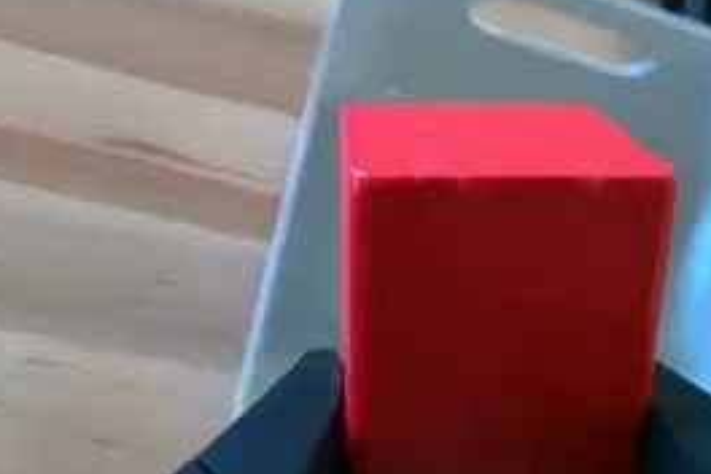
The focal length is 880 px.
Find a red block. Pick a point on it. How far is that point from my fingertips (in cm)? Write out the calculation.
Where the fingertips would meet: at (475, 384), depth ≈ 10.9 cm
Red block: at (507, 197), depth ≈ 7.8 cm
Ahead = object depth − fingertip depth = 7.8 − 10.9 = -3.1 cm
Right of the fingertips ≈ 0.0 cm
Down from the fingertips ≈ -2.2 cm
Distance = √(ahead² + right² + down²) = √((-3.1)² + 0.0² + (-2.2)²) = 3.8 cm
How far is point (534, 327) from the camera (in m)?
0.081
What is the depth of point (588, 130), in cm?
9.5
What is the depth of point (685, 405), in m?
0.087
